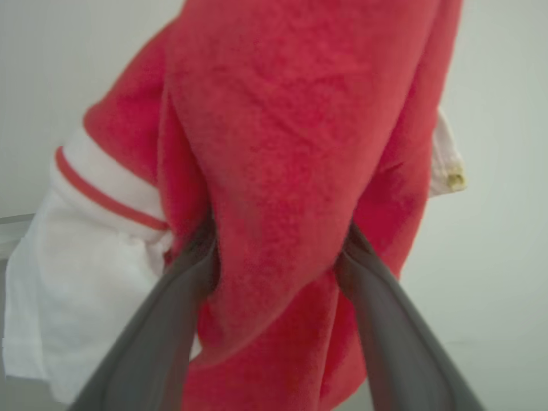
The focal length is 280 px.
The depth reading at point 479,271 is 60 cm.
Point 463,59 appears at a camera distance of 57 cm.
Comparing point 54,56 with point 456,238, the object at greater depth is point 456,238.
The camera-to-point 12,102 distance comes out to 52 cm.
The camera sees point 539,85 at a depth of 49 cm.
